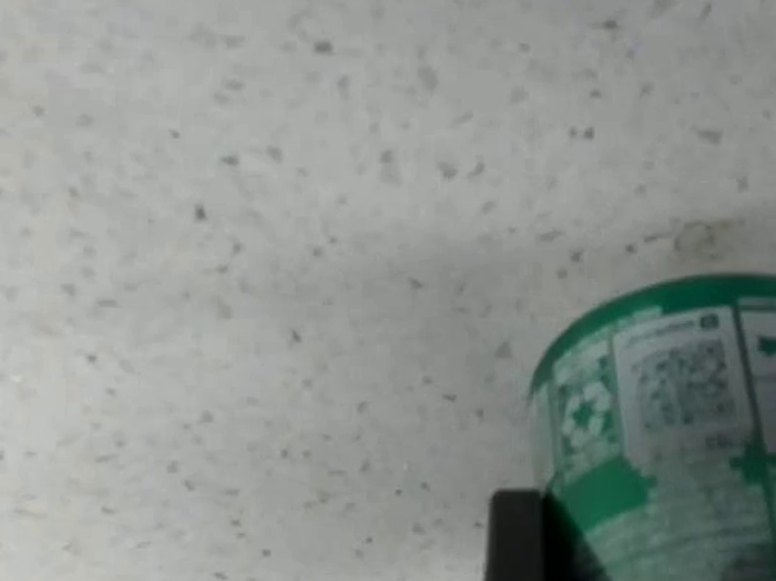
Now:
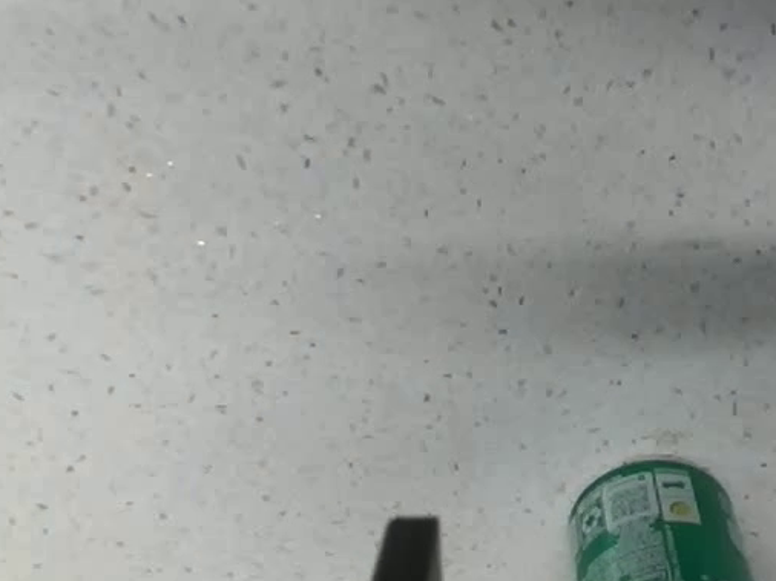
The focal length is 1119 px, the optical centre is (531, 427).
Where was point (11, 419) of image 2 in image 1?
out of view
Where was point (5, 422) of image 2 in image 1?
out of view
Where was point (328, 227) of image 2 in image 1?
out of view
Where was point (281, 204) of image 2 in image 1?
out of view
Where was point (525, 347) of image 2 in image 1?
[379, 77]
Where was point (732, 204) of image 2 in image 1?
out of view
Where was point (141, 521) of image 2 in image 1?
out of view
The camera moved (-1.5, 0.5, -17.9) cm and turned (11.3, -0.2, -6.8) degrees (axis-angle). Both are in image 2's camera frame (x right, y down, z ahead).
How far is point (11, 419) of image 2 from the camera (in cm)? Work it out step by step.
Same point in image 1: out of view, so can't triangulate
Depth ≈ 35.3 cm
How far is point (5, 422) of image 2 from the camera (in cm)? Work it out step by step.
Same point in image 1: out of view, so can't triangulate
Depth ≈ 35.4 cm
